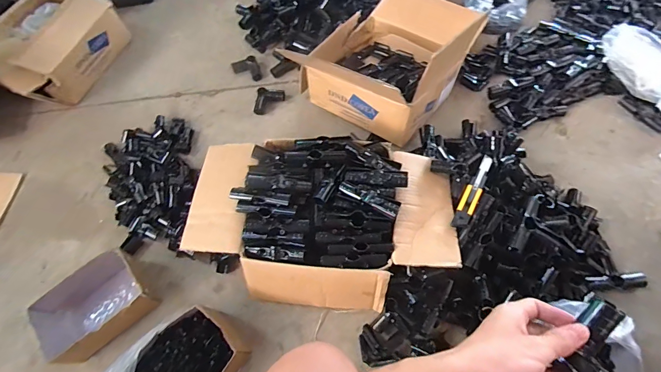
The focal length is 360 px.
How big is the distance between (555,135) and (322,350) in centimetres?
93.4

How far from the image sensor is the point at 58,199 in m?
1.015

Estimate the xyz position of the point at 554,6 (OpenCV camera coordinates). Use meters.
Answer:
(0.757, -0.608, 1.207)

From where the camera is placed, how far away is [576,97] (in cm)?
103.5

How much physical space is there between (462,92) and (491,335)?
887 millimetres

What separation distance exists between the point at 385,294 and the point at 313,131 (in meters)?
0.526

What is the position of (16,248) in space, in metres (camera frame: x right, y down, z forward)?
(-0.777, 0.156, 0.882)

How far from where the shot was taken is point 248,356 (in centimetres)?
74.5

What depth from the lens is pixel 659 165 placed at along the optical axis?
0.960 meters

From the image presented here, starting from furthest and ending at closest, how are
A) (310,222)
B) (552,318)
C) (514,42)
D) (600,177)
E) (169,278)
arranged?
1. (514,42)
2. (600,177)
3. (169,278)
4. (310,222)
5. (552,318)

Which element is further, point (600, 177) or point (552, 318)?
point (600, 177)

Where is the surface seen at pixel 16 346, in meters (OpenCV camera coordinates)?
(-0.720, 0.369, 0.818)

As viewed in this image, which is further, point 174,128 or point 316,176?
point 174,128

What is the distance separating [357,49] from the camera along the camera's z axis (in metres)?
1.093

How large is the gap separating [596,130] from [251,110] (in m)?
0.988

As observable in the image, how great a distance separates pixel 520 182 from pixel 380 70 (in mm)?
485

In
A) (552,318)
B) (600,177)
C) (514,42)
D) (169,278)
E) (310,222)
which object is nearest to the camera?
(552,318)

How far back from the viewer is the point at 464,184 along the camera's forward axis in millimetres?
793

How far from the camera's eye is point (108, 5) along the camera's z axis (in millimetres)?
1101

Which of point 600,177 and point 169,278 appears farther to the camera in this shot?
point 600,177

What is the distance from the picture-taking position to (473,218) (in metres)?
0.755

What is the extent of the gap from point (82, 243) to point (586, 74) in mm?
1469

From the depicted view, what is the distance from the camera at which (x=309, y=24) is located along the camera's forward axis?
1124 millimetres
